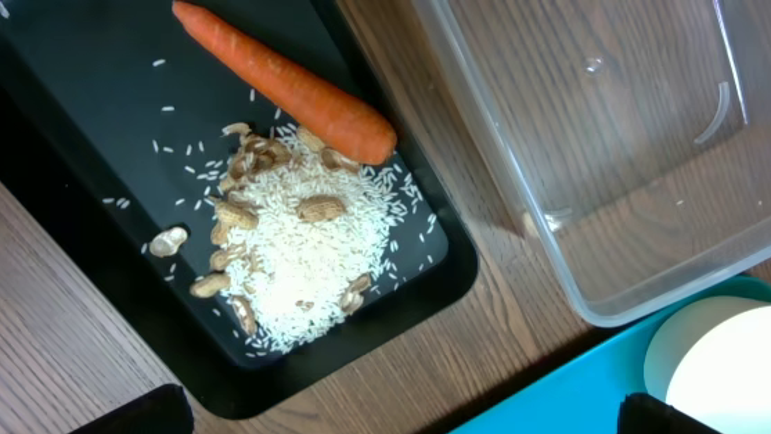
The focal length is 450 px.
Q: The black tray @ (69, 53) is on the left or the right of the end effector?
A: left
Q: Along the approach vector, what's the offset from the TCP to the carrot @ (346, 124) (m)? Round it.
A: 0.17 meters
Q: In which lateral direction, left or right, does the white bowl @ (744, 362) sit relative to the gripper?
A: right
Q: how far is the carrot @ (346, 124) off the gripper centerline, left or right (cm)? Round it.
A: 3 centimeters left
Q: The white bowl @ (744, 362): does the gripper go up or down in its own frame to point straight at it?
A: down
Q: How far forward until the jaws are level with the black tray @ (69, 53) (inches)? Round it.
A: 8 inches
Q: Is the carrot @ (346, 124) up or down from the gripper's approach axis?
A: up
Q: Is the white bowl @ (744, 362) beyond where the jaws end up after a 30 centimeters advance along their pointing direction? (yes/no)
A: no
